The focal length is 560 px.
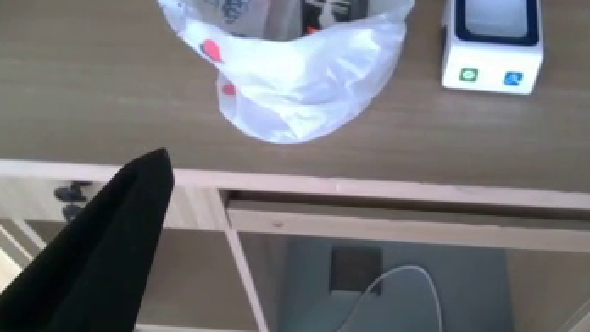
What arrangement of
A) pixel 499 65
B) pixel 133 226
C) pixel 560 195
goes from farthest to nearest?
1. pixel 499 65
2. pixel 560 195
3. pixel 133 226

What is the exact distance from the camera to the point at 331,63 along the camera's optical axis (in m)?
0.505

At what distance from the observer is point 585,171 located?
52.3cm

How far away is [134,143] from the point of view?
0.569m

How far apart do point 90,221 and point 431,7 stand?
63.3cm

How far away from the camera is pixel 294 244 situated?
4.234 feet

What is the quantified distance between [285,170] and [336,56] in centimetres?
11.6

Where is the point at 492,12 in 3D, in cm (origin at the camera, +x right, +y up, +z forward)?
(20.4, 15.8, 57.2)

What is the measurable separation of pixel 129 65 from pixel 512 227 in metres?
0.455

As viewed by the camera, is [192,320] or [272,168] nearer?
[272,168]

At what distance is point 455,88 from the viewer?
59.2 centimetres

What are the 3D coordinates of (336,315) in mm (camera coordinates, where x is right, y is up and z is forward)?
(89, -322, 1186)

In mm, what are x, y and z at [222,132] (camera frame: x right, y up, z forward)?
(-71, 32, 570)

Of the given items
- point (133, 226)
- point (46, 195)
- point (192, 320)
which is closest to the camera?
point (133, 226)

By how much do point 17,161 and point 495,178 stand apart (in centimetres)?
46.1

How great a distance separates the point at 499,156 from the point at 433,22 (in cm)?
20.0

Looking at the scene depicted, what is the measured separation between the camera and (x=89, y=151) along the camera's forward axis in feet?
1.847

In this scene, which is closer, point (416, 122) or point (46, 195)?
point (416, 122)

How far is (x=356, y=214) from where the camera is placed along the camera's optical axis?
1.970 ft

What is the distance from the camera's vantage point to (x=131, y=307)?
0.367ft

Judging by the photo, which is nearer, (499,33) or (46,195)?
(499,33)

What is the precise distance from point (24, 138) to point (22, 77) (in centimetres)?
8.9

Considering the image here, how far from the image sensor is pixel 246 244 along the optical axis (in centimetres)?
78.2
